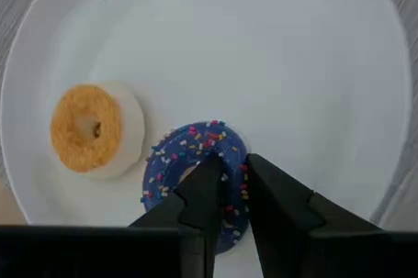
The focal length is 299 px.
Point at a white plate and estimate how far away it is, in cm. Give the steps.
Location: (285, 50)
Endpoints: (2, 86), (411, 86)
Apparent size = 411 − 2 = 409 px
Real size ≈ 19.3 cm
Distance = focal length × real size / apparent size = 299 × 19.3 / 409 = 14.1 cm
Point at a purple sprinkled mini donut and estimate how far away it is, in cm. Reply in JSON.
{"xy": [175, 154], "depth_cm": 10.2}
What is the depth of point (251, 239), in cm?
11.7
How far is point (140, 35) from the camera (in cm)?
16.2
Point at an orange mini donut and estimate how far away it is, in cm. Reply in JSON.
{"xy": [87, 128], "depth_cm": 14.0}
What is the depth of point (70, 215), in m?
0.141
